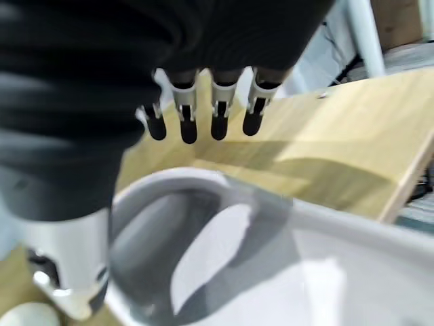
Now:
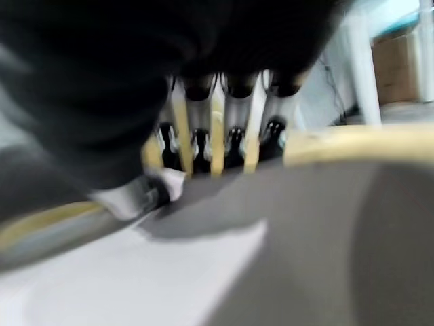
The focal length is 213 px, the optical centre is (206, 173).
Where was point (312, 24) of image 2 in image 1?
on the gripper
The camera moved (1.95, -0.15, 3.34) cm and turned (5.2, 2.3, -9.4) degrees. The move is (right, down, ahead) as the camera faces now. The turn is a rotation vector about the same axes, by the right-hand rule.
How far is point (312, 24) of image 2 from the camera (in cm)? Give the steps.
In image 1: it moves with the camera, so can't triangulate
Estimated depth ≈ 6.3 cm
